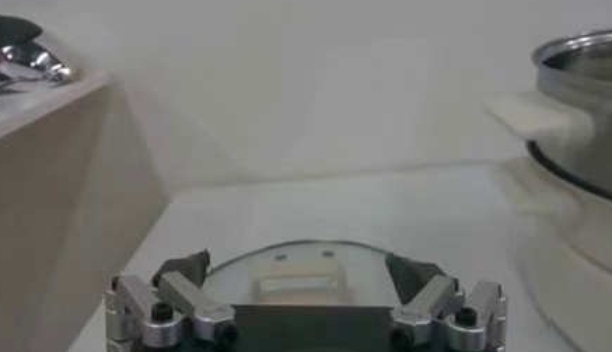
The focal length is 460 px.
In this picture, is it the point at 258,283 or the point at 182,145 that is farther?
the point at 182,145

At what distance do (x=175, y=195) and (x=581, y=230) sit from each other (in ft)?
1.956

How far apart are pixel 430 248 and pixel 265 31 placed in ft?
1.213

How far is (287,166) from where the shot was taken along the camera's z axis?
728mm

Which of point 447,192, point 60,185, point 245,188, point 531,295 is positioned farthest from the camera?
point 60,185

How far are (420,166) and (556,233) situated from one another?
342 mm

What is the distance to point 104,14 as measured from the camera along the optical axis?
0.655 metres

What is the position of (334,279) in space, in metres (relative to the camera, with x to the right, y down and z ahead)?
(0.024, 0.091, 0.414)

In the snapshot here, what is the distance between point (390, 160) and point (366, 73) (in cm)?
13.9

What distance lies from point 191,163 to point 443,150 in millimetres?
394

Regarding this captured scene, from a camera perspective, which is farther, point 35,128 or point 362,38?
point 35,128

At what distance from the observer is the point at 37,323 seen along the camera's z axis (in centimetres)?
90.4

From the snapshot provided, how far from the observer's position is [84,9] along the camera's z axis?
0.654 meters

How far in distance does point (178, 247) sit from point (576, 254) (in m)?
0.438

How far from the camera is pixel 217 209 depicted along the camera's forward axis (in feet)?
2.199

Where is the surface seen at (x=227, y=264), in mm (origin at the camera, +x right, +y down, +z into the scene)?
(-93, 103, 543)

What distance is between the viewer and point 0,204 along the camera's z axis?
801 mm

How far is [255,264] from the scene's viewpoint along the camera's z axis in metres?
0.531

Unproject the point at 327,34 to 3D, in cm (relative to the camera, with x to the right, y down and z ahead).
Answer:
(2.9, -20.1, 64.5)

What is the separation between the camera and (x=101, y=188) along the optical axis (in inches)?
30.41

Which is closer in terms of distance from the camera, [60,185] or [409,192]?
[409,192]

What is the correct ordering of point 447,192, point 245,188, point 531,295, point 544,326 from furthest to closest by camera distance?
point 245,188 > point 447,192 > point 531,295 > point 544,326

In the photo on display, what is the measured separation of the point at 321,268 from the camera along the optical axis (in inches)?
16.57
